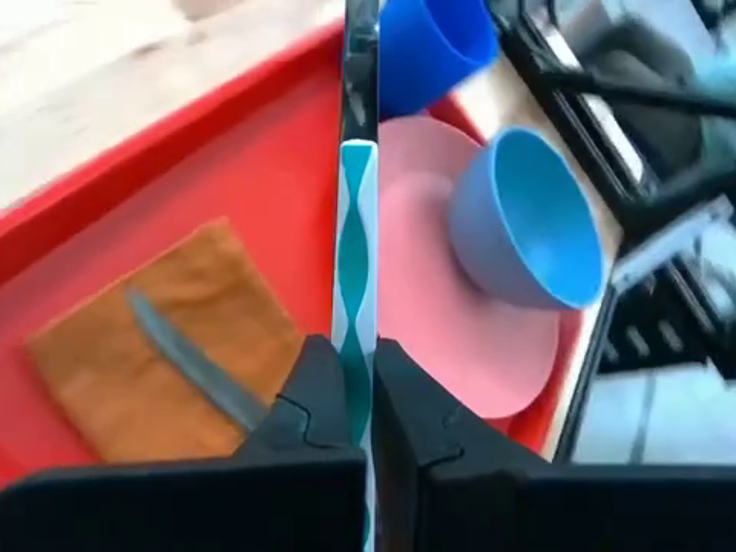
- Taking 0.1 metres as the threshold, is the point at x=42, y=344 beyond it from the camera?
- Yes.
- Taking 0.2 metres as the threshold, is the point at x=117, y=163 beyond it from the camera?
- Yes.
- Taking 0.066 metres as the threshold, is the point at x=315, y=358 beyond it from the camera?
- Yes.
- Taking 0.04 metres as the threshold, is the point at x=298, y=387 beyond it from the camera?
- Yes.
- Taking 0.1 metres as the threshold, is the point at x=137, y=335 beyond it from the camera?
- Yes.
- Taking 0.5 metres as the threshold, is the point at x=97, y=440 beyond it from the camera?
- No.
- how far apart the point at x=446, y=281 and the point at x=298, y=387
- About 0.337 metres.
